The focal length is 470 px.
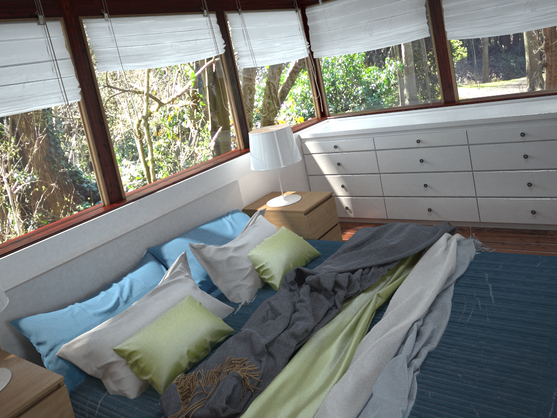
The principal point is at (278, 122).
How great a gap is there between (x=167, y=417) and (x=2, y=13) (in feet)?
7.14

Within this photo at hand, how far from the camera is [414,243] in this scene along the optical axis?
2.73 m

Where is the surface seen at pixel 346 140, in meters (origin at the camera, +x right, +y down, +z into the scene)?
(0.61, 0.16, 4.26)

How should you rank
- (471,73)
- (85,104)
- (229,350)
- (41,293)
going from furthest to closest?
(471,73)
(85,104)
(41,293)
(229,350)

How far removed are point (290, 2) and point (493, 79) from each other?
6.84 ft

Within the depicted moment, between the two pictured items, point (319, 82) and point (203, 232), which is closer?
point (203, 232)

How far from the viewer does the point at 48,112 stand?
2755 millimetres

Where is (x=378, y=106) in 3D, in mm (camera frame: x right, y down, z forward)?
(1008, -166, 4794)

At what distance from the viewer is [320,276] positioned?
2.35m

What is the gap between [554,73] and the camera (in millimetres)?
3853

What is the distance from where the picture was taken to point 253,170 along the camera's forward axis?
156 inches

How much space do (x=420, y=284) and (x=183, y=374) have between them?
122cm

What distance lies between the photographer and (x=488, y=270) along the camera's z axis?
2.50 metres

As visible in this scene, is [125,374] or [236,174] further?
[236,174]

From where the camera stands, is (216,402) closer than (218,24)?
Yes

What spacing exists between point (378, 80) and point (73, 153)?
9.78 ft

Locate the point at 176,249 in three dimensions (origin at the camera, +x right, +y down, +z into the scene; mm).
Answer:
(-639, 794, 2975)

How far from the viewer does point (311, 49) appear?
4961 millimetres

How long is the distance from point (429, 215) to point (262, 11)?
235 centimetres

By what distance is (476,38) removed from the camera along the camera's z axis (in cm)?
413

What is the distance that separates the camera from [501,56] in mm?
4047

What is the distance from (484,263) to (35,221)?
97.7 inches

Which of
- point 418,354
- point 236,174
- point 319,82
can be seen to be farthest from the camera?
point 319,82
